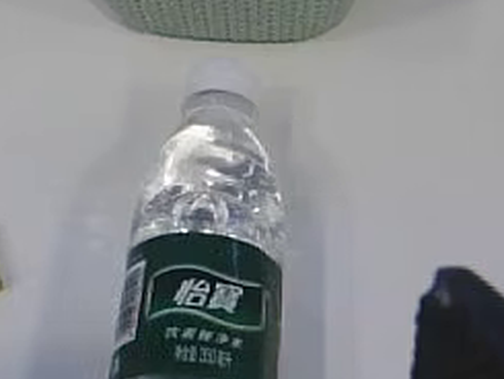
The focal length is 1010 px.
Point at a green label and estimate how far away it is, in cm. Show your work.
Position in the image: (202, 293)
Edge pixels: (120, 305), (279, 323)
Size in pixels = √((279 - 120)² + (323 - 305)²) = 160 px
Real size ≈ 5.7 cm
Distance = focal length × real size / size in pixels = 1010 × 5.7 / 160 = 36.0 cm
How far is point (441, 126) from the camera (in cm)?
45.1
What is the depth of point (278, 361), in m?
0.362
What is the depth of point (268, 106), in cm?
46.7
